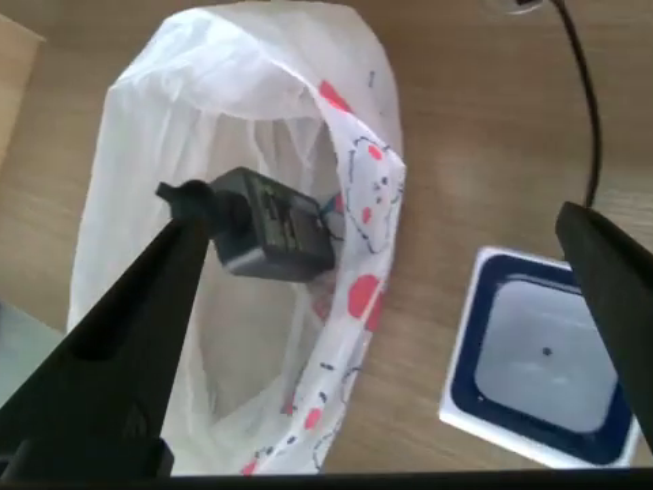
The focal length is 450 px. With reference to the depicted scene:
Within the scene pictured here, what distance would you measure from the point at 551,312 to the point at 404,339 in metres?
0.118

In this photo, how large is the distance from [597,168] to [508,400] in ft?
0.517

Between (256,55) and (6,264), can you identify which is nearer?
(256,55)

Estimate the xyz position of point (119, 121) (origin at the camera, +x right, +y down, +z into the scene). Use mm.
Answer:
(-152, -91, 335)

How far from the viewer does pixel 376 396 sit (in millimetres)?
323

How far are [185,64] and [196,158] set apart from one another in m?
0.076

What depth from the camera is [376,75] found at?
0.909 feet

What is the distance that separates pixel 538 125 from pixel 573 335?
0.502 feet

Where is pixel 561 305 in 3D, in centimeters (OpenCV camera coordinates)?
(11.8, 3.1, 21.9)

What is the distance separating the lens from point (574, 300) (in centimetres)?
21.6

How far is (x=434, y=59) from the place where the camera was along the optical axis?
342 mm

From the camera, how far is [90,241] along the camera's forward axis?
32.7 centimetres

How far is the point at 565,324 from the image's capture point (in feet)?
0.715

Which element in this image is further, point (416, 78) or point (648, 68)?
point (416, 78)

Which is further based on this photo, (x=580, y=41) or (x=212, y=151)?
(x=212, y=151)

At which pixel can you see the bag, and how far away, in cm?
[184,95], 35.0 cm

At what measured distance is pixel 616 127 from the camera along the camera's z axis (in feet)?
0.902

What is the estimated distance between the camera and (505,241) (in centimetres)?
29.7
